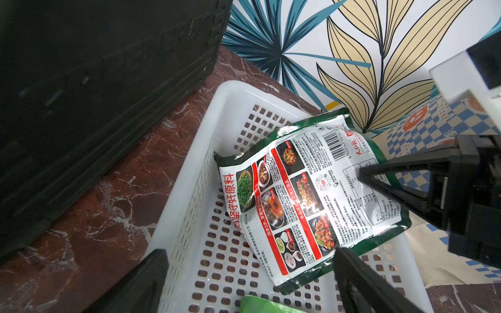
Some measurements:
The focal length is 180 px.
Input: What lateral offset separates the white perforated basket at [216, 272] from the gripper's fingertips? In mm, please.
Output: Approximately 38 mm left.
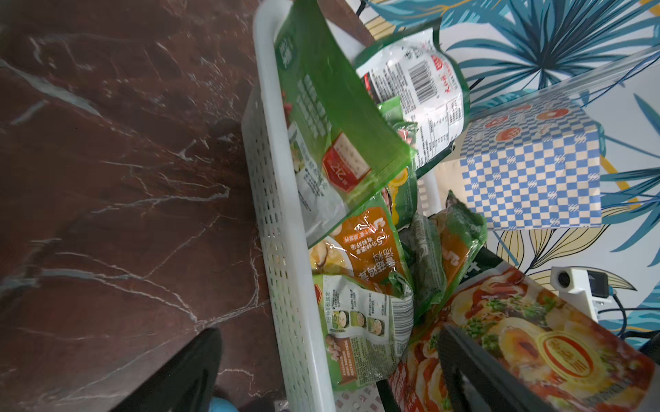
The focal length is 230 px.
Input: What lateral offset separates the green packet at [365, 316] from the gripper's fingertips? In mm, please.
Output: Approximately 34 mm right.
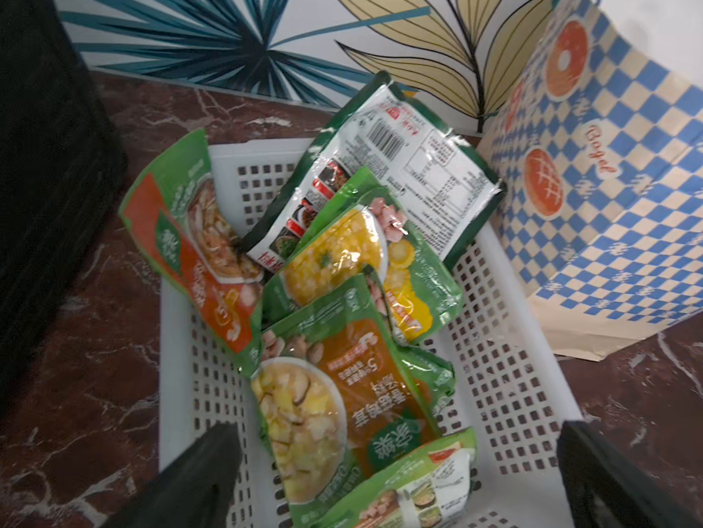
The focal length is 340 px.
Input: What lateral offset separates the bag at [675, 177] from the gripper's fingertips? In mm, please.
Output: Approximately 164 mm right.
